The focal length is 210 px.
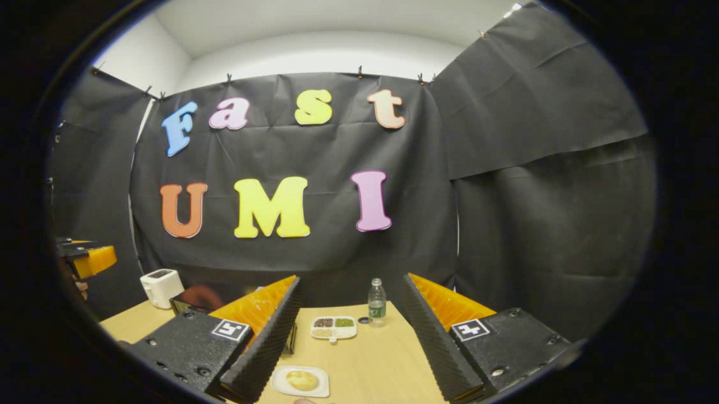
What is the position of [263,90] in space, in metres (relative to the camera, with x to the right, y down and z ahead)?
(-0.524, -0.706, 0.895)

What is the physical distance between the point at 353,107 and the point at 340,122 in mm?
133

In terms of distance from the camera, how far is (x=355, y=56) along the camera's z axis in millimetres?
1088

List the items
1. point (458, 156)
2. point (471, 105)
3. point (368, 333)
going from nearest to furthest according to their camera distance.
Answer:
point (368, 333), point (471, 105), point (458, 156)

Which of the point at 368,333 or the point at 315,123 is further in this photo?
the point at 315,123

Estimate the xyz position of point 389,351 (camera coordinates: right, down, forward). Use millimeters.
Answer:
(101, 531, 473)

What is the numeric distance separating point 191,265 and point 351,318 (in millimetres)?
843

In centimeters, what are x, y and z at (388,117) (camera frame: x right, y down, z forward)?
(16.5, -52.1, 103.6)

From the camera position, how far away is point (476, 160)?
2.763 ft

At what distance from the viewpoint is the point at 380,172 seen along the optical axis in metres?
0.991

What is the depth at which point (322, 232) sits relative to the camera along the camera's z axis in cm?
92.5

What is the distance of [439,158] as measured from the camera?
1054mm

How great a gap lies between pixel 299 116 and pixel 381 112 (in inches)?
17.62

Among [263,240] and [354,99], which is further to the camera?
[354,99]

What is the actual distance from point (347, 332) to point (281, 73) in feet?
5.015

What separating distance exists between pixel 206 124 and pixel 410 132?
1114 millimetres

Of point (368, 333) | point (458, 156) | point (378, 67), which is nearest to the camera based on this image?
point (368, 333)

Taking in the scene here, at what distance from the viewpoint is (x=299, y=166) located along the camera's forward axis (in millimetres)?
944

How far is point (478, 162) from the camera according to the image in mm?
831

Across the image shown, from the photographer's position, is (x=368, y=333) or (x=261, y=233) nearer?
(x=368, y=333)

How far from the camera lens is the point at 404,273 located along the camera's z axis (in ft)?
3.188

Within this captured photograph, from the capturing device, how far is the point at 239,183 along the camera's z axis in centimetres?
85.1

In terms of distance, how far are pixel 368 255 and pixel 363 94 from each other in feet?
3.269
